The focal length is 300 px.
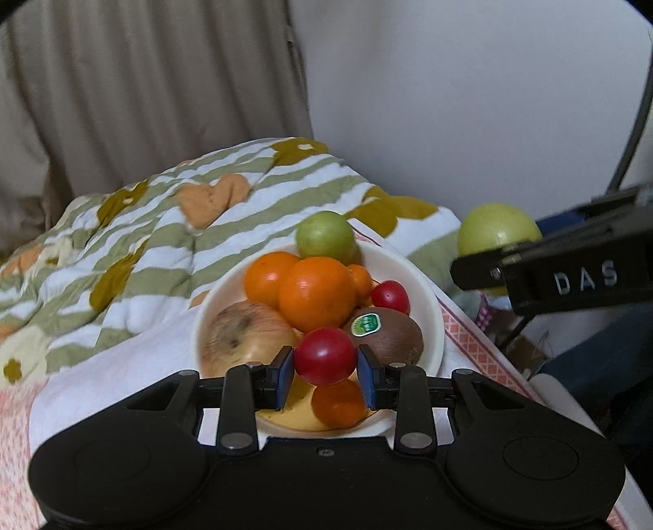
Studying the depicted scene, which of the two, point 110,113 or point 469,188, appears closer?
point 469,188

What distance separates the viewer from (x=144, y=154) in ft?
3.453

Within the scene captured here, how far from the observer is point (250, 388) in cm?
8.9

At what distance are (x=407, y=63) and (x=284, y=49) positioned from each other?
63.0 cm

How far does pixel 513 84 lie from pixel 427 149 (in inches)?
13.25

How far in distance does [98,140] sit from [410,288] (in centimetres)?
134.3

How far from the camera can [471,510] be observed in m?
0.039

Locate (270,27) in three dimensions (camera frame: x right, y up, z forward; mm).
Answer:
(-238, 1070, 916)

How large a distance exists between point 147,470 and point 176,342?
0.251m

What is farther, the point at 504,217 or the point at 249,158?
the point at 249,158

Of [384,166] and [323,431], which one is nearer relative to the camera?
[323,431]

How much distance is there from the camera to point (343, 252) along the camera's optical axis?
258 mm

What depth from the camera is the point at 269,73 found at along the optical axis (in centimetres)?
108.3

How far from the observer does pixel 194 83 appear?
0.959m

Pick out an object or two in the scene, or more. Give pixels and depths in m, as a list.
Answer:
- white bowl (427, 297): 0.242 m
- small red tomato (325, 356): 0.141 m
- kiwi (388, 334): 0.207 m
- small green fruit (326, 236): 0.250 m
- brownish apple (244, 336): 0.187 m

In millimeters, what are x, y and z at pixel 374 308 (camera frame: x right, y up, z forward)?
(35, -17, 223)

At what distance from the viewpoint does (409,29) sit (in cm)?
54.5

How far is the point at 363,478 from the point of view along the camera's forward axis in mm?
51
